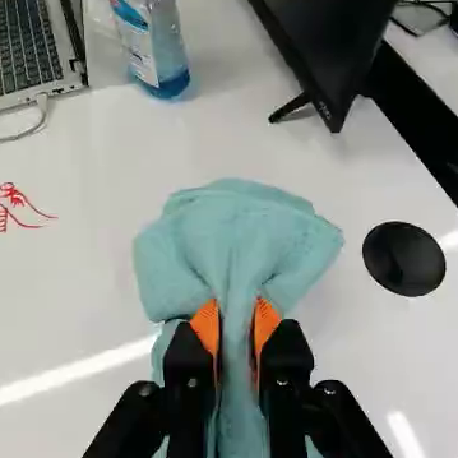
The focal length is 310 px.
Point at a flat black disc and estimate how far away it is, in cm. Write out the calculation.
Position in the image: (405, 259)
Opposite edges: (373, 228), (434, 290)
Apparent size = sqrt((434 - 373)**2 + (290 - 228)**2) = 87 px
Real size ~ 9.0 cm
Depth = focal length * real size / apparent size = 310 * 9.0 / 87 = 32.1 cm
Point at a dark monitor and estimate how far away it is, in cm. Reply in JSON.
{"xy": [315, 4], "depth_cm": 31.4}
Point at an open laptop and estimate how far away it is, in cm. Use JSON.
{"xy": [4, 50], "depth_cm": 46.4}
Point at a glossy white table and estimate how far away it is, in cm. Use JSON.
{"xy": [69, 310], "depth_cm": 31.8}
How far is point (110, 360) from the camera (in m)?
0.298
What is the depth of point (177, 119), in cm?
42.5
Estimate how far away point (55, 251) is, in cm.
34.5
